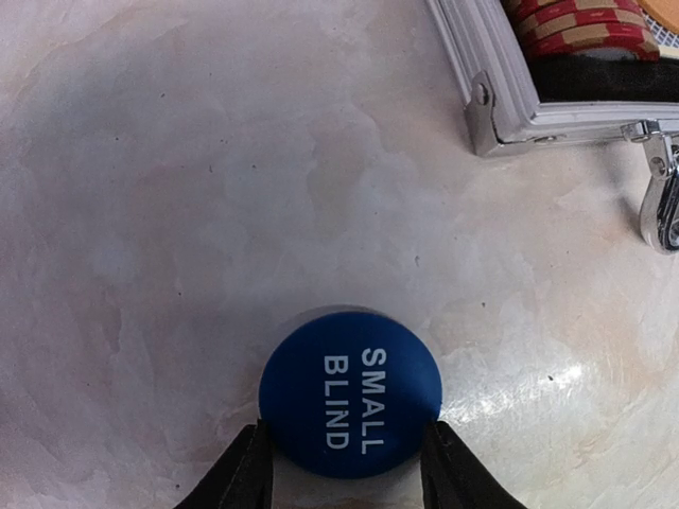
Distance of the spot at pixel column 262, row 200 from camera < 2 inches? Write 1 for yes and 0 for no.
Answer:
0
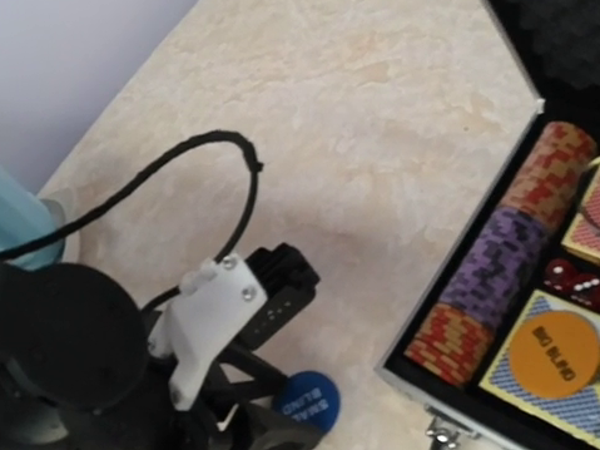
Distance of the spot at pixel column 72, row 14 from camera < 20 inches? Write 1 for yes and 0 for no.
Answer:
0
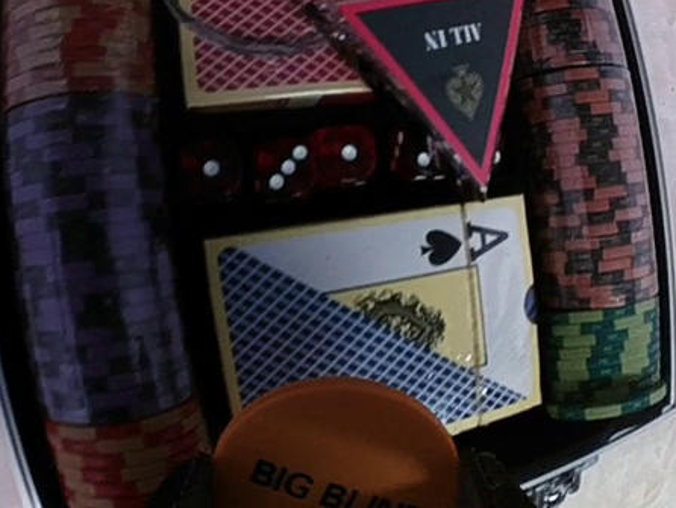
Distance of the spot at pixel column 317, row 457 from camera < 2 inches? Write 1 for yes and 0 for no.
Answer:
0
